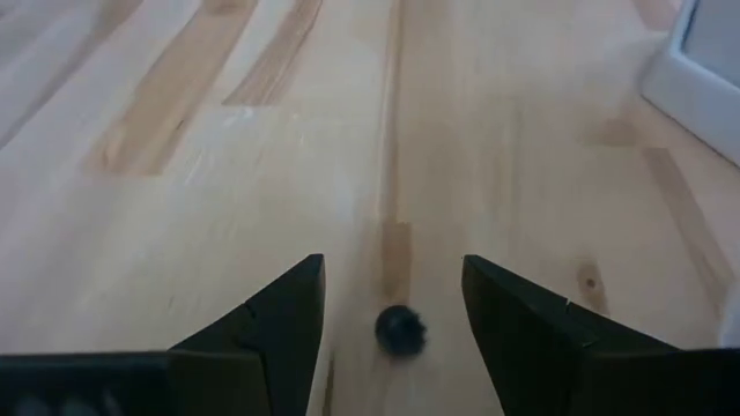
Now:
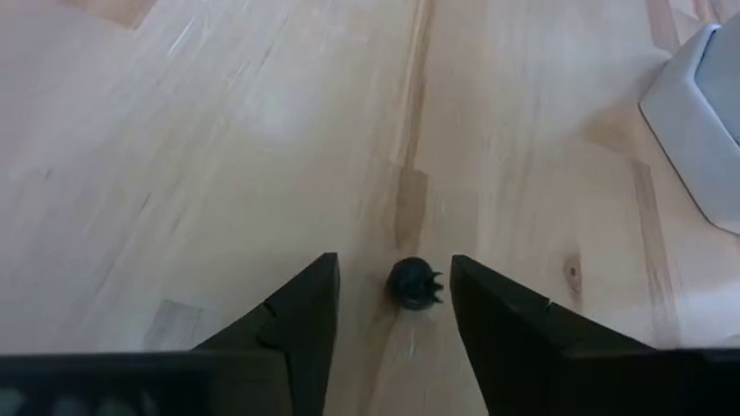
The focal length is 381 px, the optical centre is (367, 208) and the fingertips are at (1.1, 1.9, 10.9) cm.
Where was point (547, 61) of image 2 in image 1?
[525, 77]
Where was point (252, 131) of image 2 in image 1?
[251, 223]
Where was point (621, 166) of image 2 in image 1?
[634, 159]
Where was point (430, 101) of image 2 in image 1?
[404, 151]
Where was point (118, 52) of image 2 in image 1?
[150, 194]
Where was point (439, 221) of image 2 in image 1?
[427, 262]
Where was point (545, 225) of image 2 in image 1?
[547, 241]
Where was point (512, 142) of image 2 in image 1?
[498, 168]
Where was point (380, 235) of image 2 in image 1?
[368, 284]
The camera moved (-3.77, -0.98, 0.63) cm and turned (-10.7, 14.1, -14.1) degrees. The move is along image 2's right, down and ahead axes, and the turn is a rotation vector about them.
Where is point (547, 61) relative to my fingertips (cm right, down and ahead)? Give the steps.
In image 1: (525, 77)
Lens distortion: small
With the camera's turn undone = (525, 77) rotated by (10.7, -14.1, 14.1) degrees = (466, 38)
Disparity in x = 466 − 547 = -81 px
Pixels from centre = 466 − 367 = 99 px
Depth = (focal length × move right − pixels from centre × move ahead) ÷ disparity = (381 × (-3.77) − 99 × 0.63) ÷ (-81) = (-1436.37 − 62.37) ÷ (-81) = -1498.74 ÷ (-81) = 18.5 cm
Right of the camera ≈ 8.9 cm
Down from the camera ≈ -7.2 cm
Offset = (right, down, depth) − fingertips = (8.9, -7.2, 18.5) − (1.1, 1.9, 10.9) = (7.8, -9.1, 7.6) cm
Is that point where the fingertips would close? no
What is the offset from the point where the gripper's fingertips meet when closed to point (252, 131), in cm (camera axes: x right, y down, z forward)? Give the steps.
In image 1: (251, 223)
Lens distortion: small
With the camera's turn undone = (251, 223) rotated by (10.7, -14.1, 14.1) degrees = (144, 104)
Disparity in x = 144 − 252 = -108 px
Pixels from centre = 144 − 367 = -223 px
Depth = (focal length × move right − pixels from centre × move ahead) ÷ disparity = (381 × (-3.77) − (-223) × 0.63) ÷ (-108) = (-1436.37 − (-140.49)) ÷ (-108) = -1295.88 ÷ (-108) = 12.0 cm
Right of the camera = (x − centre x) × depth ÷ focal length = (252 − 367) × 12.0 ÷ 381 = -3.6 cm
Down from the camera = (y − centre y) × depth ÷ focal length = (131 − 208) × 12.0 ÷ 381 = -2.4 cm
Offset = (right, down, depth) − fingertips = (-3.6, -2.4, 12.0) − (1.1, 1.9, 10.9) = (-4.7, -4.3, 1.1) cm
Is that point where the fingertips would close? no
